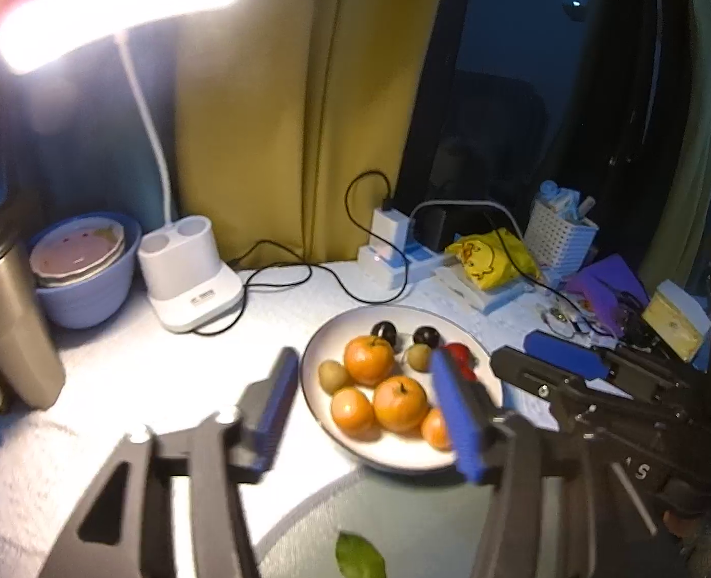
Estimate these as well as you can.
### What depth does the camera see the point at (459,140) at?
The camera is 0.459 metres from the point at (459,140).

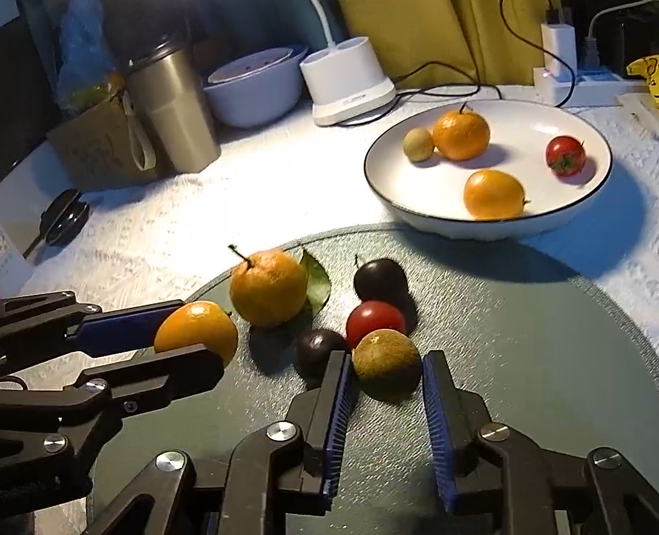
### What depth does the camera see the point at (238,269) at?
The camera is 0.200 metres from the point at (238,269).

